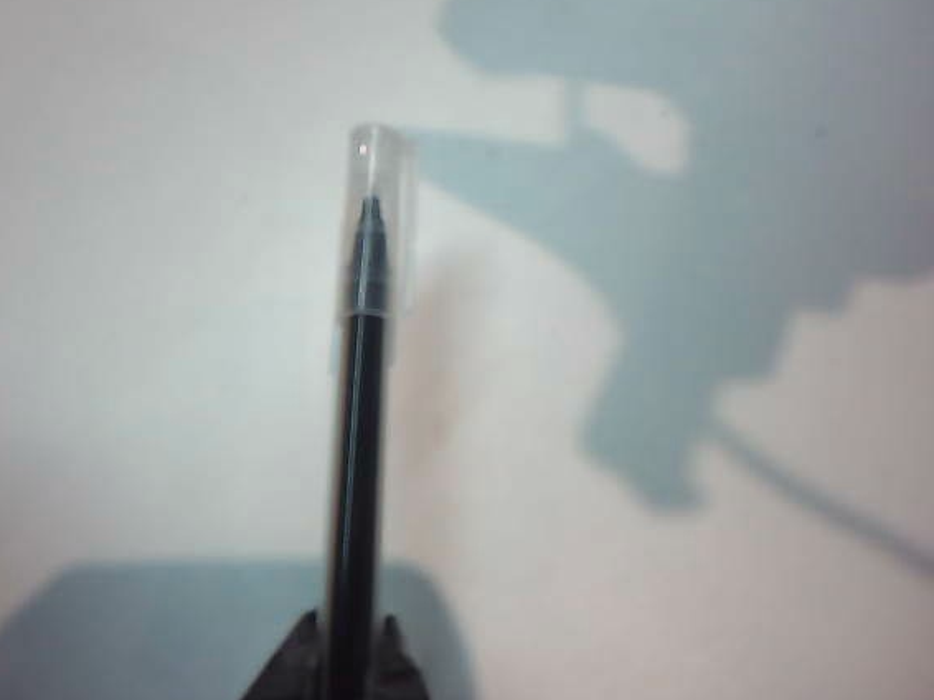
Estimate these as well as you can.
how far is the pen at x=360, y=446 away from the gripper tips ~3 cm
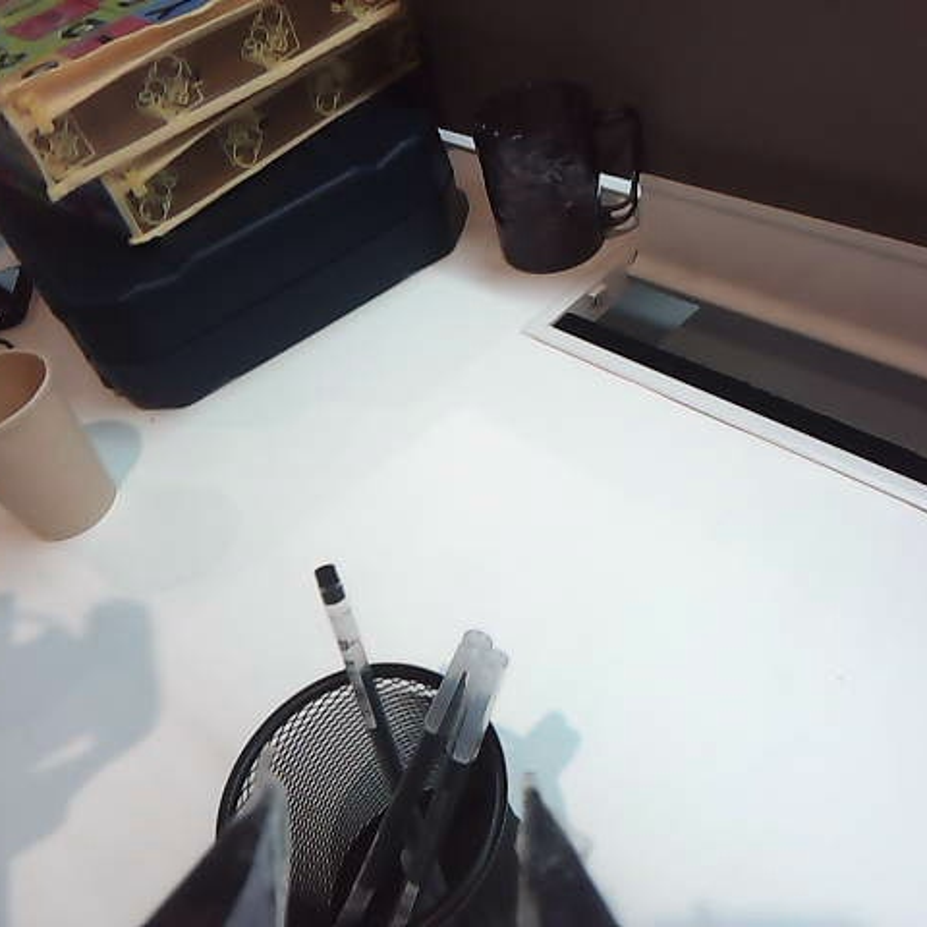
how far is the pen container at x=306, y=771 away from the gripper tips ~22 cm
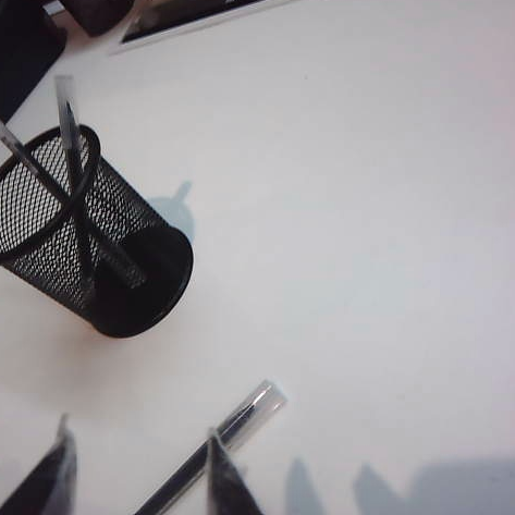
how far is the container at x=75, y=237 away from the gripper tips ~16 cm
